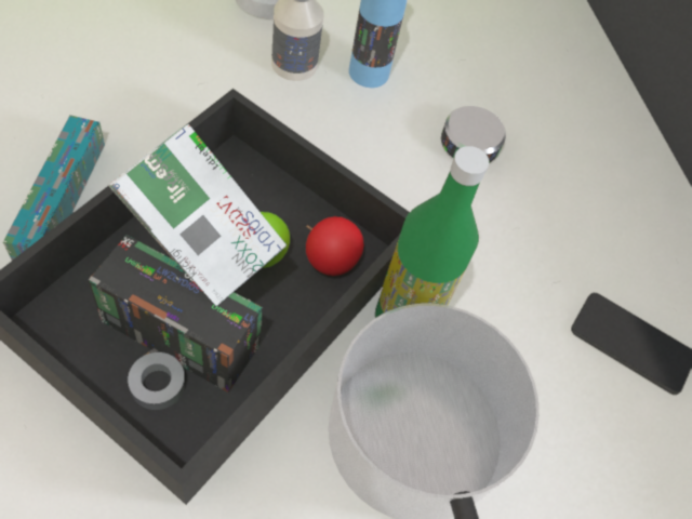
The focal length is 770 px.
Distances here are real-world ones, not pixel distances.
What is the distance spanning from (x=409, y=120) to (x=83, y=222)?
18.44 inches

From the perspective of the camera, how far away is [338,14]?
1174 mm

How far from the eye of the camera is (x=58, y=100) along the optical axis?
1022 mm

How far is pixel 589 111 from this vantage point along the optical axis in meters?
1.132

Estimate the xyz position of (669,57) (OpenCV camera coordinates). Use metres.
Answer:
(0.458, -0.285, 1.086)

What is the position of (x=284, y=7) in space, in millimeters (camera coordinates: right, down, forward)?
(-80, -332, 1007)

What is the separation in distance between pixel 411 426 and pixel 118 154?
0.507 m

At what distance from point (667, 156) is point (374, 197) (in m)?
0.477

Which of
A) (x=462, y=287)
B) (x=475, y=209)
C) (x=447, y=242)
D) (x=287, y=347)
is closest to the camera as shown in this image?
(x=447, y=242)

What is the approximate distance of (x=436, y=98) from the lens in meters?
1.108

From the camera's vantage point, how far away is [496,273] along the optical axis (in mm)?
966

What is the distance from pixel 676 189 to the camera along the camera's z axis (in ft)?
3.525

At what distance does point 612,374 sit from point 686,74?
44.6cm

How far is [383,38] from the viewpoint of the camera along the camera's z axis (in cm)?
102.3

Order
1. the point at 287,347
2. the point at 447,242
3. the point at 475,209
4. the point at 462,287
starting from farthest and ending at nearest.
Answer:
the point at 475,209, the point at 462,287, the point at 287,347, the point at 447,242

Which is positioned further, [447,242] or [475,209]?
[475,209]

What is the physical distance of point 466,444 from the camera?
2.757 feet

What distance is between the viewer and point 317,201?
0.985 metres

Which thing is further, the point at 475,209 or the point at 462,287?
the point at 475,209

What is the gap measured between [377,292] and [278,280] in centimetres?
12.1

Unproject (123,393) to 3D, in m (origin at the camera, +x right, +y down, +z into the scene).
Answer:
(-0.239, 0.144, 0.824)

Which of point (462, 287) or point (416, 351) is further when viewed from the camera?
point (462, 287)

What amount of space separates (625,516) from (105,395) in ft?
1.881
